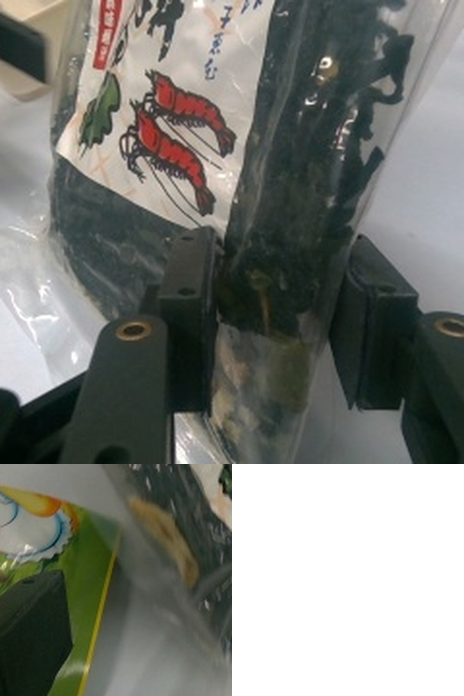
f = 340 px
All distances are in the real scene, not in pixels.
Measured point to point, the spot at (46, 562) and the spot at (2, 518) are 2.9 cm apart.
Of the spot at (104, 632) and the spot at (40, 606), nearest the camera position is the spot at (40, 606).
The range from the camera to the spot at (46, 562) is 15.5 cm.
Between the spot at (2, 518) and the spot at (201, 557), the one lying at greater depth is the spot at (2, 518).
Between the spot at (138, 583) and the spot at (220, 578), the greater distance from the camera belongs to the spot at (138, 583).
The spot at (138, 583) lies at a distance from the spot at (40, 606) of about 10.2 cm.
